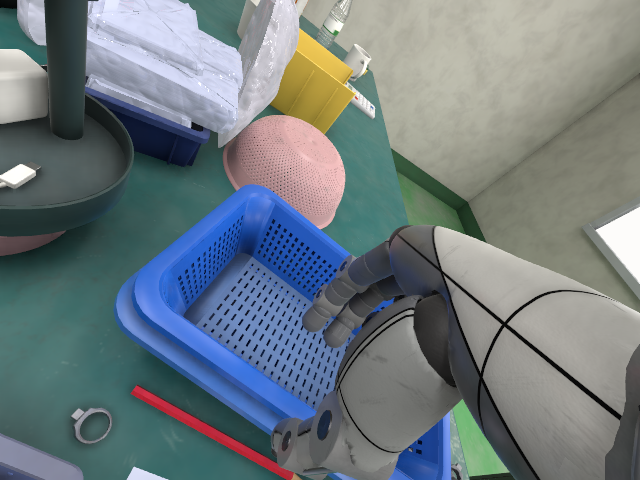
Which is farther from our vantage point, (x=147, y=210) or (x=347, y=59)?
(x=347, y=59)

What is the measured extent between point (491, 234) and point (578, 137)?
101.7 cm

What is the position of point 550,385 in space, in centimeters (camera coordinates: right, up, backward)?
(3.8, -2.4, -5.0)

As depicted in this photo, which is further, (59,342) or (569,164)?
(569,164)

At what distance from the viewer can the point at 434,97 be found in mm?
2530

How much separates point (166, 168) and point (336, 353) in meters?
0.316

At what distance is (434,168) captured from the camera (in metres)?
3.011

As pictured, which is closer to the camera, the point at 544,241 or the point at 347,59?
the point at 347,59

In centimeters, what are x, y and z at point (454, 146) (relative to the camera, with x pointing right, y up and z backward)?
(124.5, 86.5, -283.6)

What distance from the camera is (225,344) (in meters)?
0.285

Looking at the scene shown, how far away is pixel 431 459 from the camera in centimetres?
26.7

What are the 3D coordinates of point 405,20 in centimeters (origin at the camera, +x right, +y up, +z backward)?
(60.4, 154.9, -216.3)

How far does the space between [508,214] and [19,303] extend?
10.612 feet

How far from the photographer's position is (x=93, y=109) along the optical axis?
0.292 metres

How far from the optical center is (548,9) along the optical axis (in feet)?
6.851

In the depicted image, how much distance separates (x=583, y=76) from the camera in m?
2.375

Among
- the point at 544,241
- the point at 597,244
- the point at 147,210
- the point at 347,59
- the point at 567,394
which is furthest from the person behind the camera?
the point at 544,241

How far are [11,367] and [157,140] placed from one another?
0.267 metres

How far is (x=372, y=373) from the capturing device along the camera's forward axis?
8.4 cm

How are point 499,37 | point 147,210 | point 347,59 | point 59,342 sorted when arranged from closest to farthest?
point 59,342 < point 147,210 < point 347,59 < point 499,37

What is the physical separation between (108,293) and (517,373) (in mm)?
319

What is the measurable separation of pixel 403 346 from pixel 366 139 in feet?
2.854

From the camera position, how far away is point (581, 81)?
240.1 cm
